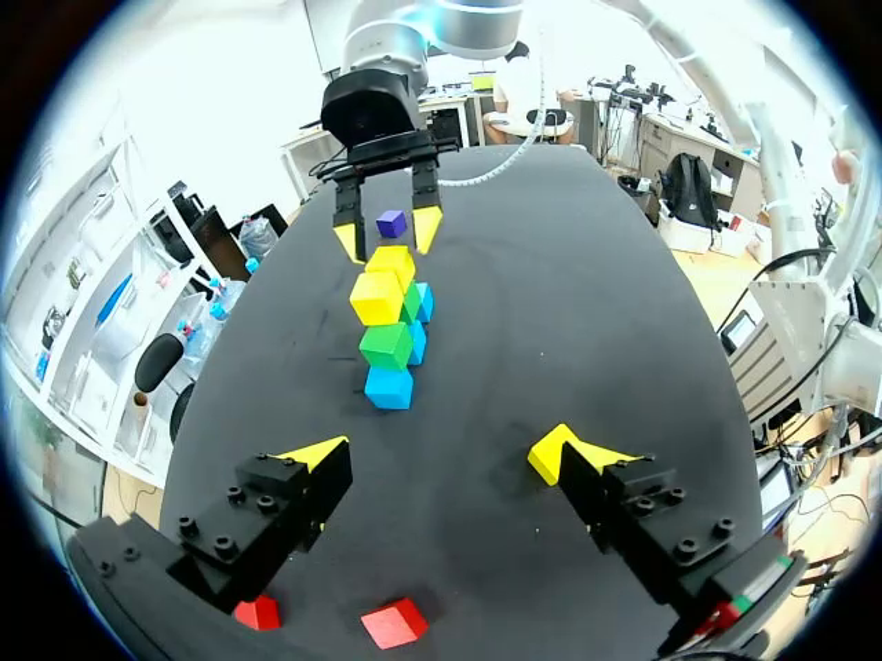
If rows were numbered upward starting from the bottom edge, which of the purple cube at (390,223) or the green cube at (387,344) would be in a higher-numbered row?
The purple cube
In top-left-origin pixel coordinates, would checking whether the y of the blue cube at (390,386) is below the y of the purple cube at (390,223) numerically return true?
No
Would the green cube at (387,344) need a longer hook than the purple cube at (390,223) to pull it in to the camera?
No
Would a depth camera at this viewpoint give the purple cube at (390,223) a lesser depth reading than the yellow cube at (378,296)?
No
